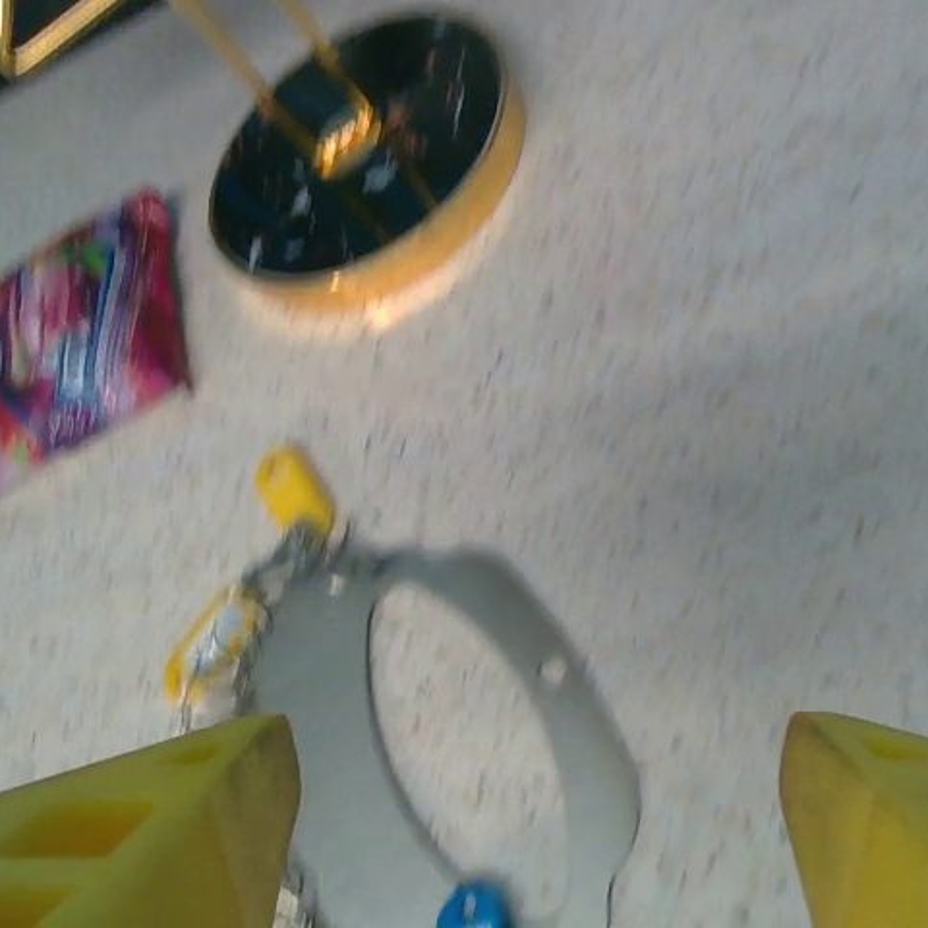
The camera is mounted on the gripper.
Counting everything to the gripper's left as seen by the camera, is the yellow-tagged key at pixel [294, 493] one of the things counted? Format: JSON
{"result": "yes"}
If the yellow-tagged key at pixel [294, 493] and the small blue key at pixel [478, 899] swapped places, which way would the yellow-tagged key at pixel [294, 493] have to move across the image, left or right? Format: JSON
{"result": "right"}
